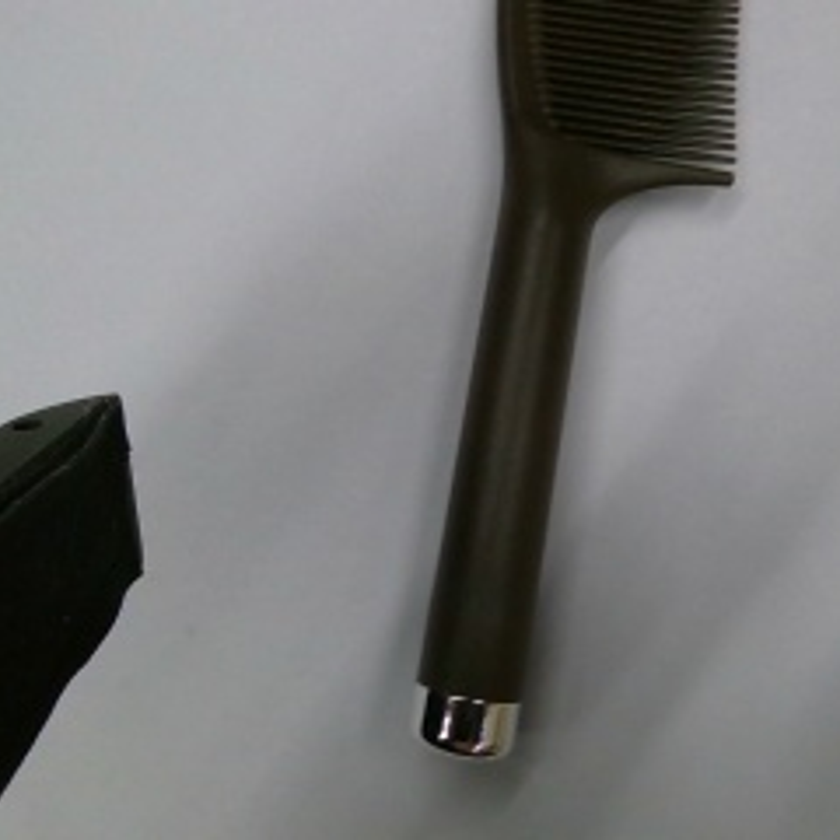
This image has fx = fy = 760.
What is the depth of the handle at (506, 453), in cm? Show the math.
True size: about 10.3 cm
Edges: (459, 749), (548, 193)
Apparent size = sqrt((548 - 459)^2 + (749 - 193)^2) = 563 px
Depth = focal length * true size / apparent size = 760 * 10.3 / 563 = 13.9 cm
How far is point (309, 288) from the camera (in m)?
0.16
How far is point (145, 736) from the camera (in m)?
0.15
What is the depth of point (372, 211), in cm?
16.4
